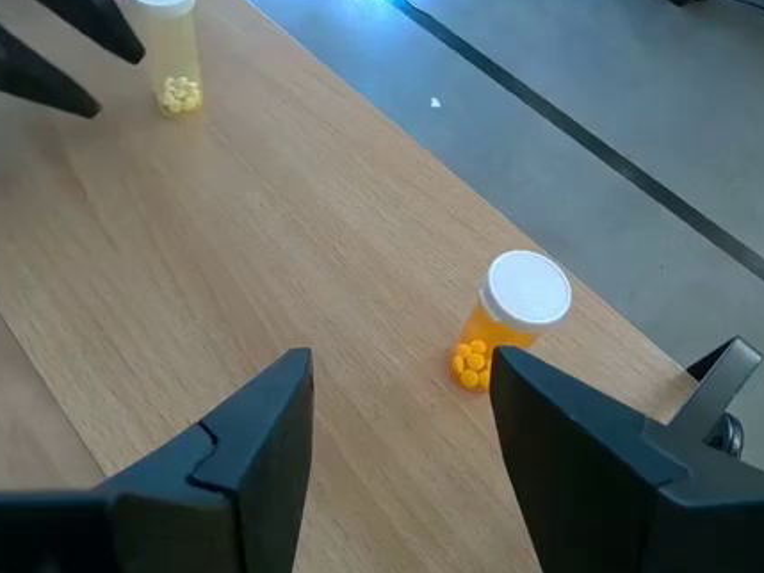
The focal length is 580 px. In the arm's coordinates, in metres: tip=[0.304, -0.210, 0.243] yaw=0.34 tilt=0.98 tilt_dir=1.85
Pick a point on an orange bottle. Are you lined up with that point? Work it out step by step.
Orange bottle: at (506, 322)
Going straight down, the gripper lands at: (358, 506)
Error right in the picture: about 0.039 m
Error up in the picture: about 0.040 m
Picture right, in the arm's axes = (cos(yaw), sin(yaw)) = (cos(0.34), sin(0.34)) = (0.943, 0.333)
Picture up, in the arm's axes = (-sin(yaw), cos(yaw)) = (-0.333, 0.943)
Move = error right * picture right + error up * picture up = 0.039 * (0.943, 0.333) + 0.040 * (-0.333, 0.943) = (0.023, 0.051) m
Goal = tip + move = (0.304, -0.210) + (0.023, 0.051) = (0.327, -0.159) m
Distance to move = sqrt(0.023^2 + 0.051^2) = 0.056 m
Lined up (within 0.02 m)? 0.056 >= 0.02, so no
